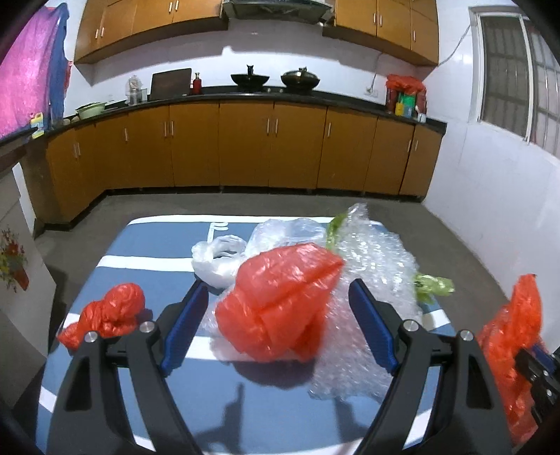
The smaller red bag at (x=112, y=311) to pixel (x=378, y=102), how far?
94.9 in

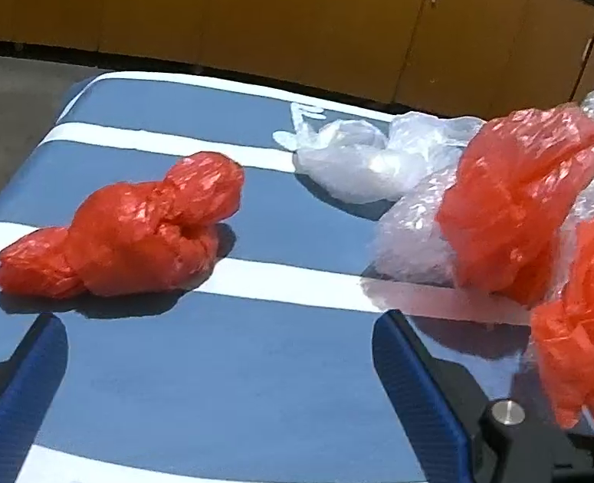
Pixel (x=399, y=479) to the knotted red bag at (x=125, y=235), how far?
6.6 in

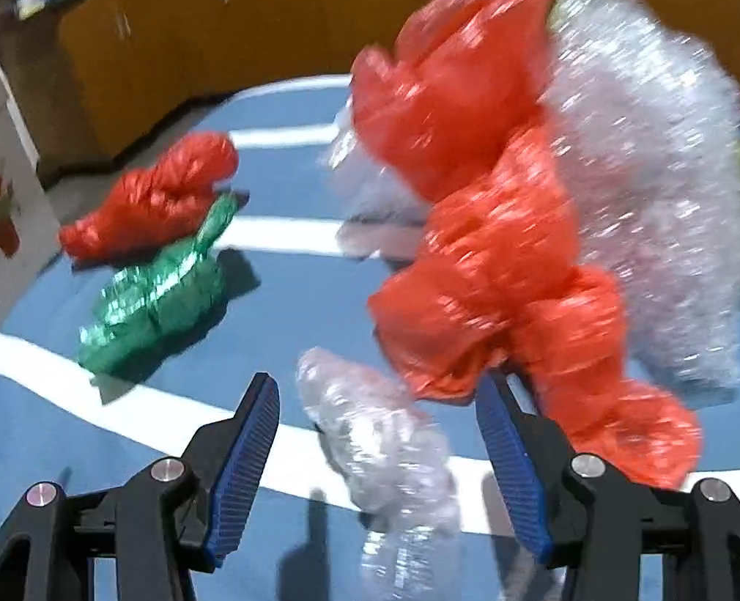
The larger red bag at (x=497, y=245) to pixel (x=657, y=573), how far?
5.1 in

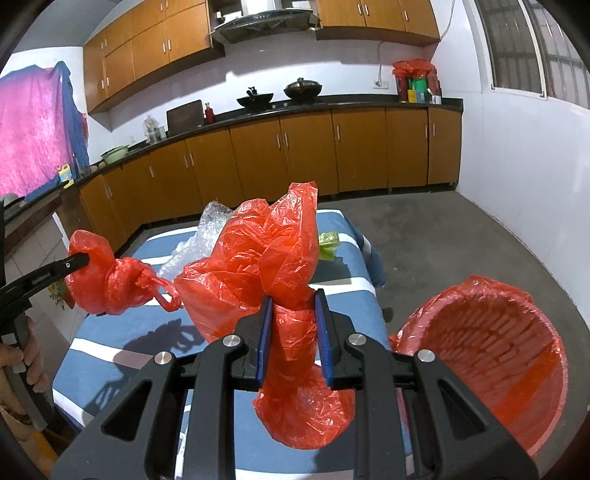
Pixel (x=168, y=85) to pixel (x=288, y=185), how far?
67.2 in

